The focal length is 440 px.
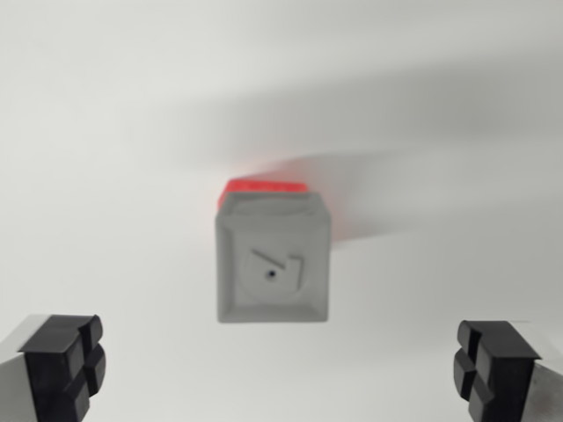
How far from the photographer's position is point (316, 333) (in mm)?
337

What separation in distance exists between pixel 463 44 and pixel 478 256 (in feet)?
0.472

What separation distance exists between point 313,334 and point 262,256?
0.507 feet

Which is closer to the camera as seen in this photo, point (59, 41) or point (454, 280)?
point (59, 41)

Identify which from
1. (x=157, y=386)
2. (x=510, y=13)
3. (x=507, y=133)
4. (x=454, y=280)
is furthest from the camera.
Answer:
(x=157, y=386)

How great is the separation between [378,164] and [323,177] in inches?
1.49

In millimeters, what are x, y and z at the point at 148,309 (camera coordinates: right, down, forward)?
(-104, 72, 331)

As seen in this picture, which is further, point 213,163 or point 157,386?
point 157,386

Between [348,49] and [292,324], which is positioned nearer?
[348,49]

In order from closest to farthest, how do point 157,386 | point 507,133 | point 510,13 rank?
point 510,13
point 507,133
point 157,386

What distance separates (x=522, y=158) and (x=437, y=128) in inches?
2.40

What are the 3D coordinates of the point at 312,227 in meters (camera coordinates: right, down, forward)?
(0.011, 0.007, 0.200)

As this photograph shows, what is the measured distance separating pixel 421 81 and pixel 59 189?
0.250 metres

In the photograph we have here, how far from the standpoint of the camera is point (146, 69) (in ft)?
0.923

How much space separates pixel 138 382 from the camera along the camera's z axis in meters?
0.350

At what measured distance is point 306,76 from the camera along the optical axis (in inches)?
11.12

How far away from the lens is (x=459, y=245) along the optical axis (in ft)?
1.036

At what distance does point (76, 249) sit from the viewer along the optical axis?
0.317m

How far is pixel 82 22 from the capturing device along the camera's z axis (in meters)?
0.273

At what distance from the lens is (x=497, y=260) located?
319mm

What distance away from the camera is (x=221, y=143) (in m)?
0.295

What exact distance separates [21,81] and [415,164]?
0.852ft

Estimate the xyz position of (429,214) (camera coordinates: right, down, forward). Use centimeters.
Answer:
(9.8, 0.1, 30.9)
